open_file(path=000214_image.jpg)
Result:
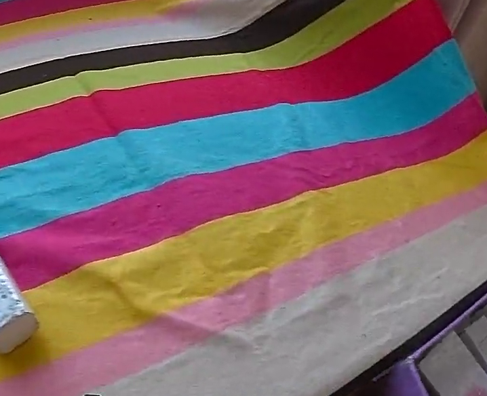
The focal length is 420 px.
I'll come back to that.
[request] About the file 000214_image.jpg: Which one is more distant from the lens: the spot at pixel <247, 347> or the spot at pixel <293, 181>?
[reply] Farther: the spot at pixel <293, 181>
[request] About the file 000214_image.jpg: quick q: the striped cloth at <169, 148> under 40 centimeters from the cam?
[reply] yes
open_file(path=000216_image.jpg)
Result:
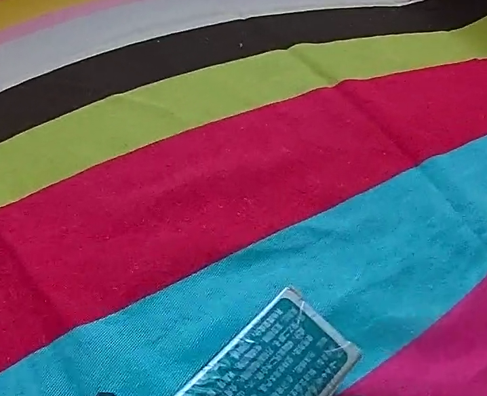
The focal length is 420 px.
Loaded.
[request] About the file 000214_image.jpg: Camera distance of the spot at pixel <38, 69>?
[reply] It's roughly 36.3 centimeters from the lens.
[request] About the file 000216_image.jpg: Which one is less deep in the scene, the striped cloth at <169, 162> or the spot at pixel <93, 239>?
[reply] I'd say the spot at pixel <93, 239>.
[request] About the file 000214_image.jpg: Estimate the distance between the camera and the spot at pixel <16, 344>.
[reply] Close to 17.6 centimeters.
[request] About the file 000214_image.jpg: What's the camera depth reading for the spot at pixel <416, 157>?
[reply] Around 39.1 centimeters.
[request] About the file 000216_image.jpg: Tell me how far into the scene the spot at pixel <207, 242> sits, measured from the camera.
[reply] Its depth is about 15.7 centimeters.
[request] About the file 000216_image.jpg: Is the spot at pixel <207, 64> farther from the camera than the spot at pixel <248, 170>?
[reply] yes
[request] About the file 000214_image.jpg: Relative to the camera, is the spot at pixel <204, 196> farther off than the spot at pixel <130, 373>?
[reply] yes
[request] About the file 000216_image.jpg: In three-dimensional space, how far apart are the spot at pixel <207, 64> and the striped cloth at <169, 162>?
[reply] Somewhere around 8.0 centimeters.
